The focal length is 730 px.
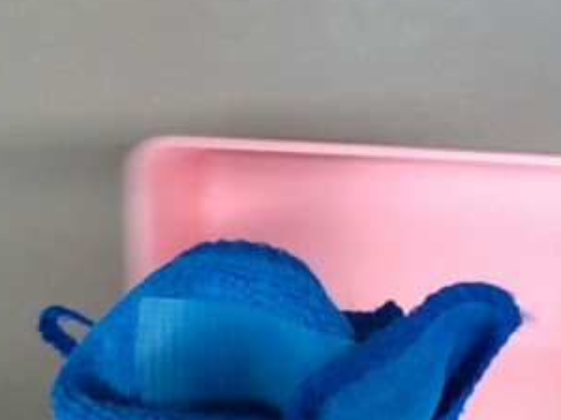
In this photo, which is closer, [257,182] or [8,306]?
[257,182]

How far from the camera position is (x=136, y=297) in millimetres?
142

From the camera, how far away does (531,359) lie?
37.7 cm

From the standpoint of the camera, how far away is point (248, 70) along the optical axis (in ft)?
1.182

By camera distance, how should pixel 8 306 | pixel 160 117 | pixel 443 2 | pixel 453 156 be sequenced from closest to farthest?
1. pixel 453 156
2. pixel 443 2
3. pixel 160 117
4. pixel 8 306

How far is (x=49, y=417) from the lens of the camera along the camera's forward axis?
0.407 m

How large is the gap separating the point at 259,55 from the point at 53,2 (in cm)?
10.2

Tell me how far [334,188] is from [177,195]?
0.261 ft

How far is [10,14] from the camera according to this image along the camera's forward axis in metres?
0.366

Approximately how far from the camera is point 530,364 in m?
0.378

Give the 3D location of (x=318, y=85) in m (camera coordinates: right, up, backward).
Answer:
(0.019, 0.061, -0.359)

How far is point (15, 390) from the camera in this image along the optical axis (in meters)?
0.405

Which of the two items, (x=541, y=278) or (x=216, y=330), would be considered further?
(x=541, y=278)

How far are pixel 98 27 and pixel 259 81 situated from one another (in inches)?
3.21

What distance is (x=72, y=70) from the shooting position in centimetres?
36.8

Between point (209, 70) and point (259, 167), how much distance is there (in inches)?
2.10

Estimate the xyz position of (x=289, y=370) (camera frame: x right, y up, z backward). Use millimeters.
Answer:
(2, -31, -137)

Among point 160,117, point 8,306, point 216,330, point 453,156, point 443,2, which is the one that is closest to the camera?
point 216,330

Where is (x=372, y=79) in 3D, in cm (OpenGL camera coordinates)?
(4.5, 6.3, -35.6)

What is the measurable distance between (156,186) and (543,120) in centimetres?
19.1

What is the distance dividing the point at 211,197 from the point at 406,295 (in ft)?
0.370

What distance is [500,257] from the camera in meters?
0.367

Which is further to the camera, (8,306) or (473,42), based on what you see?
(8,306)
